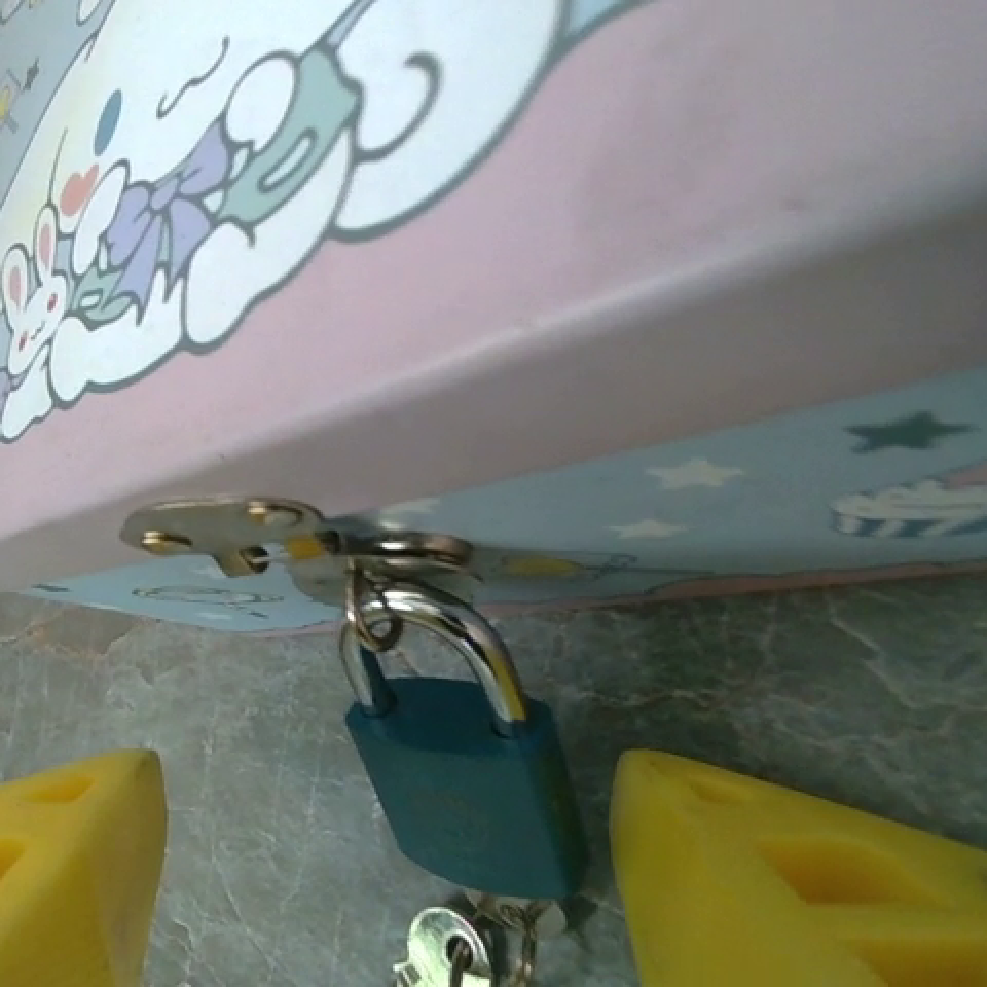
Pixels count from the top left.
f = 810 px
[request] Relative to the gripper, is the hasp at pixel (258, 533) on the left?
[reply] yes
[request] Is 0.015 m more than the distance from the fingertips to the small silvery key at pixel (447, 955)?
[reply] no
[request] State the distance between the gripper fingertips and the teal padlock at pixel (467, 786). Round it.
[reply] about 1 cm
